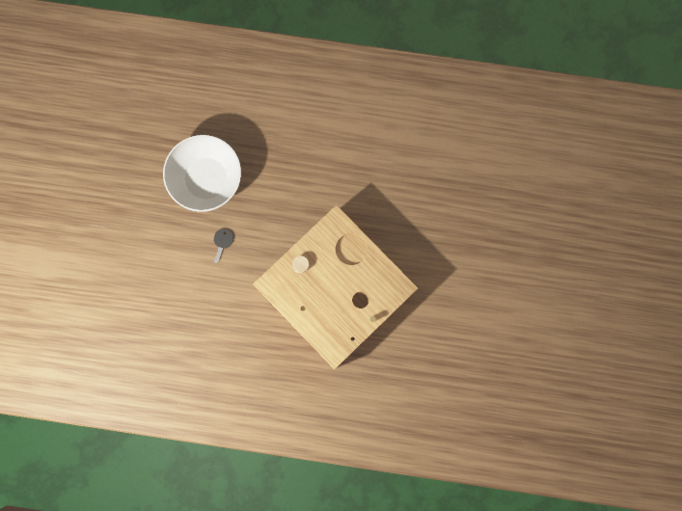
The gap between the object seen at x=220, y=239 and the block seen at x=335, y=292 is 0.057 m.
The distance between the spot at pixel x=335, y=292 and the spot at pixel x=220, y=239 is 0.166 m.
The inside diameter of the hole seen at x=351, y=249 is 0.039 m.
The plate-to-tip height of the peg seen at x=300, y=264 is 0.010 m.
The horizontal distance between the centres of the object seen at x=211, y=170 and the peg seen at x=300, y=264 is 0.168 m.
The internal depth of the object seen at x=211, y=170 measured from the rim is 0.030 m.
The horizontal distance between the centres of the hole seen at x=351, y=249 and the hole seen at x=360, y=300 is 0.063 m.
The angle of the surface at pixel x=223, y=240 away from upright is 90 degrees.
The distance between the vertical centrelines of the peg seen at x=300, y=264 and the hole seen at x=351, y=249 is 0.064 m.
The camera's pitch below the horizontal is 83 degrees.
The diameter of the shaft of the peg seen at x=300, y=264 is 0.020 m.
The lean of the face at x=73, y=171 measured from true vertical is 90 degrees.
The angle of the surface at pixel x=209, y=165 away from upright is 90 degrees.
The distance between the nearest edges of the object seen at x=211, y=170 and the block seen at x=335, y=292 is 0.097 m.
